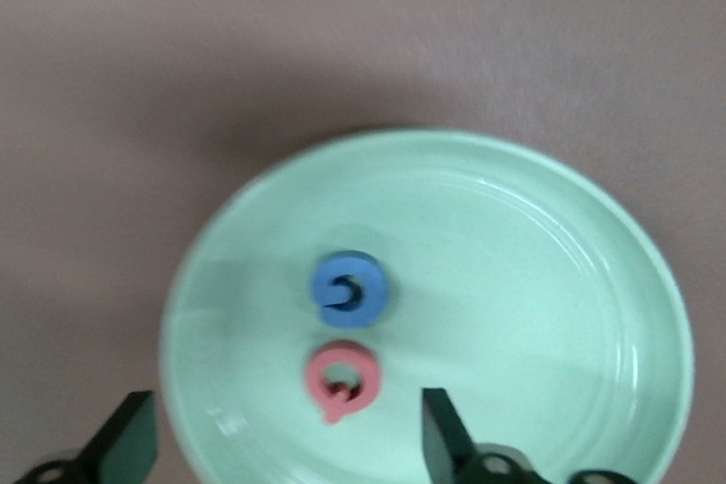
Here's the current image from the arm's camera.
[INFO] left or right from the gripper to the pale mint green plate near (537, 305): Right
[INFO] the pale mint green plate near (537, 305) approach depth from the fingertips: 3.4 cm
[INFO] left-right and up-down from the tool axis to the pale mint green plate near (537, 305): Right: 9.8 cm and up: 2.2 cm
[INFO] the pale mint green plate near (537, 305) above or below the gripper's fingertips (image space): Above
